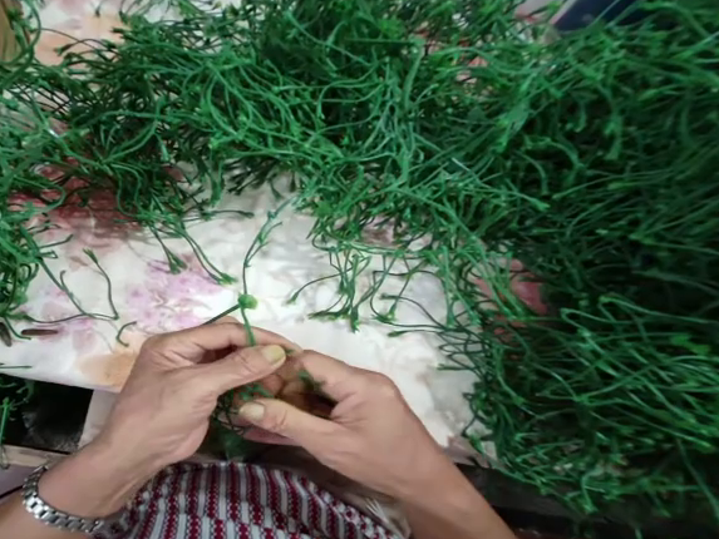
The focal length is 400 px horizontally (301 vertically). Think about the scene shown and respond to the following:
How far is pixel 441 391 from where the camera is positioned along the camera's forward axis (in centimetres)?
29.2

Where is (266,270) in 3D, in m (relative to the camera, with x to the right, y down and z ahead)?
(-0.067, -0.001, 0.296)

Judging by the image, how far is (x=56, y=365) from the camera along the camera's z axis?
0.20 meters

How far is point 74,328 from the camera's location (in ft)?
0.72

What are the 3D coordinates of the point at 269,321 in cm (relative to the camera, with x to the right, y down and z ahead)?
(-6.1, 4.8, 27.6)

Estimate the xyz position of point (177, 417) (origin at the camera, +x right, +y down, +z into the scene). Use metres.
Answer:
(-0.075, 0.085, 0.150)

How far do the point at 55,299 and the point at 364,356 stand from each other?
8.83 inches

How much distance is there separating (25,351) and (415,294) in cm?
28.6

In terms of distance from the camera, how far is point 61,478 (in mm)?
141

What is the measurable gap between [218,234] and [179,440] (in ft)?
0.67

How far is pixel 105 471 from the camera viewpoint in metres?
0.14

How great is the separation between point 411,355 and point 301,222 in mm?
157

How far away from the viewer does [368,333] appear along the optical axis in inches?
11.73

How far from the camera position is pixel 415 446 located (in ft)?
0.66

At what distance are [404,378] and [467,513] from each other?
10.6 centimetres

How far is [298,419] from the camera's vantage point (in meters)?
0.20

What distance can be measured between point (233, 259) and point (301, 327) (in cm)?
8.5

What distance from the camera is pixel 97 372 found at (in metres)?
0.21
